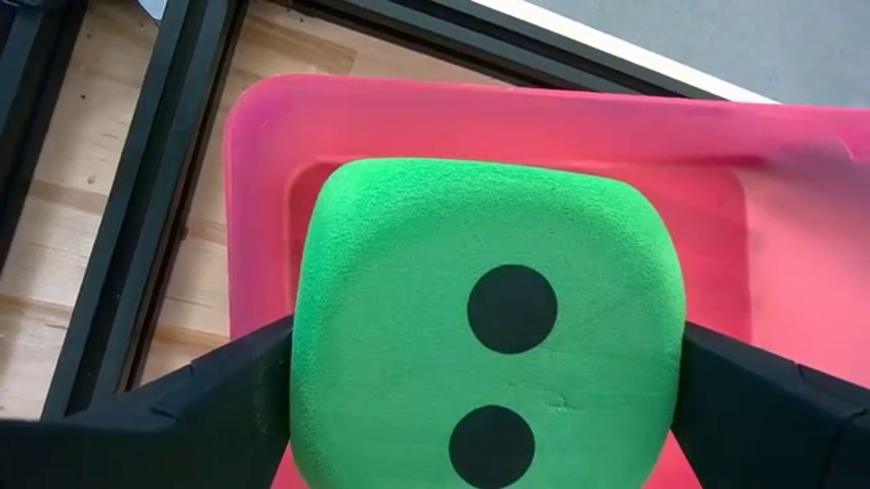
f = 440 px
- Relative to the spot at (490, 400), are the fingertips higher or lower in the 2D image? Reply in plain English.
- The fingertips are higher in the 2D image.
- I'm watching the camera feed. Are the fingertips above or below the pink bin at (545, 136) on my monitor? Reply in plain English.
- In the 2D image, the fingertips are below the pink bin at (545, 136).
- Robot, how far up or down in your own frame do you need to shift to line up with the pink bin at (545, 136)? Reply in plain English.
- That's 0.037 m up, gripper frame.
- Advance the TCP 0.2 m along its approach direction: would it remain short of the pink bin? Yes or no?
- No
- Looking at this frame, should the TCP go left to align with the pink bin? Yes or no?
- No
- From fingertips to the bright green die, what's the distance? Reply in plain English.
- Distance is 0.028 m.
